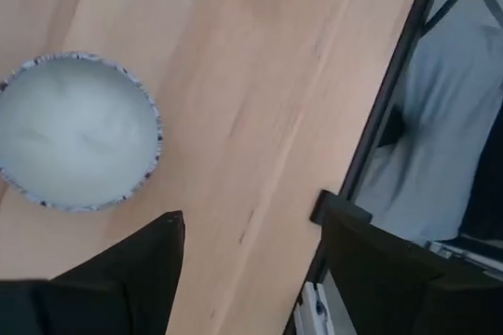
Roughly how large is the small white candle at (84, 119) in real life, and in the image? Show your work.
Actual size: about 5.8 cm
Edge pixels: (17, 187), (130, 74)
Size in the image = sqrt((130 - 17)^2 + (187 - 74)^2) = 160 px
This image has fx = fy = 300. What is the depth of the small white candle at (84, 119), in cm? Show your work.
Distance from the camera = focal length * actual size / size in the image = 300 * 5.8 / 160 = 10.9 cm
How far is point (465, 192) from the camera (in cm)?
57.4
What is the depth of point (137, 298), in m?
0.06
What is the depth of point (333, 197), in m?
0.22
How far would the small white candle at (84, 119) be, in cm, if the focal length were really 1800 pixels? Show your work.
Distance from the camera = focal length * actual size / size in the image = 1800 * 5.8 / 160 = 65.2 cm
